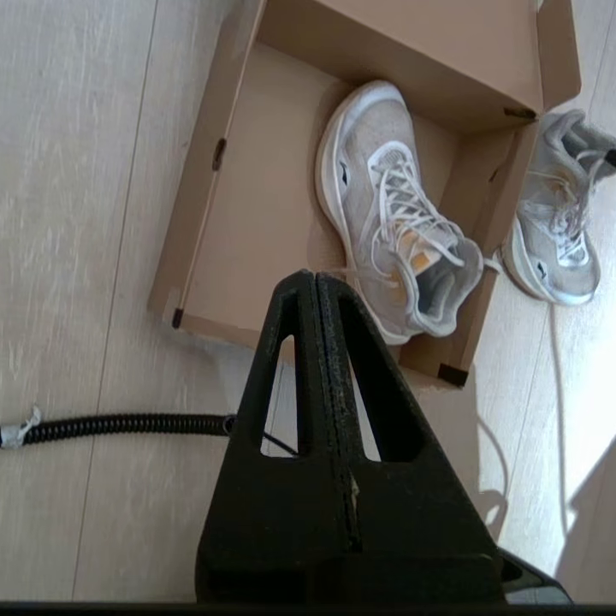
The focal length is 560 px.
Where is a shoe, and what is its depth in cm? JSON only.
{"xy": [552, 263], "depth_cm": 72.7}
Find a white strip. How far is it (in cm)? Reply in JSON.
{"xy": [12, 433], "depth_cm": 54.1}
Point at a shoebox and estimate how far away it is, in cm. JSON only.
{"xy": [476, 58], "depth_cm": 56.5}
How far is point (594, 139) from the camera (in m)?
0.634
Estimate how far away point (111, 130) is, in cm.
55.2
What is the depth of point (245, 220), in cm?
60.8
